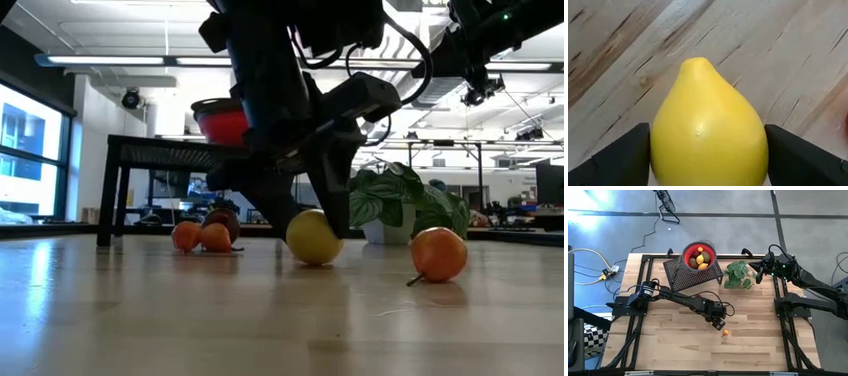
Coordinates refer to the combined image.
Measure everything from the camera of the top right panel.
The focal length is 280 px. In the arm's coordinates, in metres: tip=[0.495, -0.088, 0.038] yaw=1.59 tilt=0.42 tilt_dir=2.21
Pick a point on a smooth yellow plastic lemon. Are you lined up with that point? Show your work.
Smooth yellow plastic lemon: at (708, 148)
Spot straight below the gripper: (705, 138)
Gap right in the image ≈ -0.010 m
Gap up in the image ≈ 0.004 m
Image right, in the arm's axes = (cos(yaw), sin(yaw)) = (cos(1.59), sin(1.59)) = (-0.019, 1.000)
Image up, in the arm's axes = (-sin(yaw), cos(yaw)) = (-1.000, -0.019)
Move = gap right * image right + gap up * image up = -0.010 * (-0.019, 1.000) + 0.004 * (-1.000, -0.019) = (-0.004, -0.010) m
New position = tip + move = (0.495, -0.088) + (-0.004, -0.010) = (0.491, -0.098) m
Length of the move = sqrt((-0.004)^2 + (-0.010)^2) = 0.011 m
Lined up (within 0.02 m)? 0.011 < 0.02, so yes
